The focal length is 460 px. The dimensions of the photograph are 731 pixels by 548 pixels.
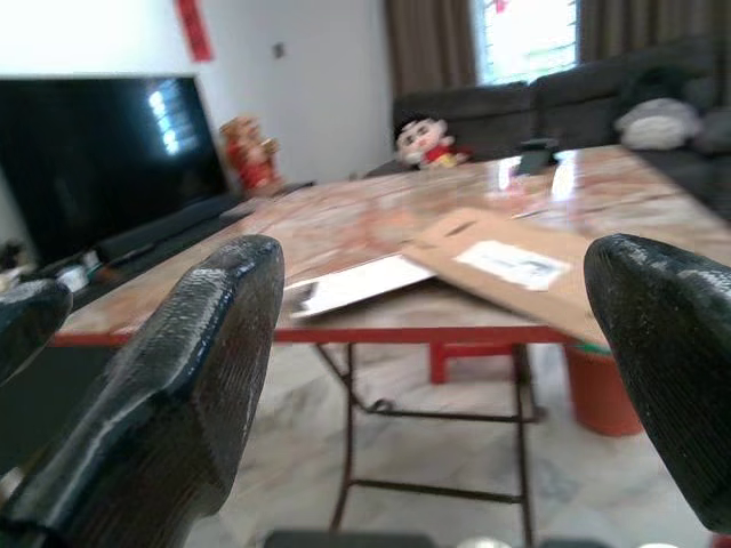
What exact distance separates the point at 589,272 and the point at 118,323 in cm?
63.5

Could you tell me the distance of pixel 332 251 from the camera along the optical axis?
2.306 feet

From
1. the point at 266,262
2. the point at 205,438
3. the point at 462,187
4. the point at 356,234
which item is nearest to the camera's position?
the point at 205,438

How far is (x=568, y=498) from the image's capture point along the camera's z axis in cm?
102.4

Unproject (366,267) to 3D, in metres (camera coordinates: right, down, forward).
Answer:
(0.002, 0.000, 0.535)

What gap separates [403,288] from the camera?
516 millimetres

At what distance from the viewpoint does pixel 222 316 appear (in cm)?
6.5

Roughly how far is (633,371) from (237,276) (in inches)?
2.84

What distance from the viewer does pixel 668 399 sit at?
7.4cm

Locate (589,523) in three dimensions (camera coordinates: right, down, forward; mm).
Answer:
(465, 527, 951)

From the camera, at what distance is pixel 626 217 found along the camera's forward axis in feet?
1.98

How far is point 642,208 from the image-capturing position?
24.52 inches

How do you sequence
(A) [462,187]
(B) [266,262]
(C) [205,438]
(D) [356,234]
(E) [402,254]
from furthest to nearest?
1. (A) [462,187]
2. (D) [356,234]
3. (E) [402,254]
4. (B) [266,262]
5. (C) [205,438]

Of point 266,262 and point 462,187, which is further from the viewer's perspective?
point 462,187

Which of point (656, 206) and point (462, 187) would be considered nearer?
point (656, 206)

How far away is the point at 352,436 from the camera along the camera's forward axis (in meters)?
1.04

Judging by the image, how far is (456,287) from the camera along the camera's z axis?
0.49m

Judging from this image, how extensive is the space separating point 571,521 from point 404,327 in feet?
2.68

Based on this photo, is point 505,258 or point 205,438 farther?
point 505,258

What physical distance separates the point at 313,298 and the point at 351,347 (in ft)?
2.01

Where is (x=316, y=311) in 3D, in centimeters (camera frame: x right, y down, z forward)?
(-4.8, 4.3, 46.5)

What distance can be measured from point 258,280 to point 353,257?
1.903 ft

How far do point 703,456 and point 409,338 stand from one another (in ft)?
1.21
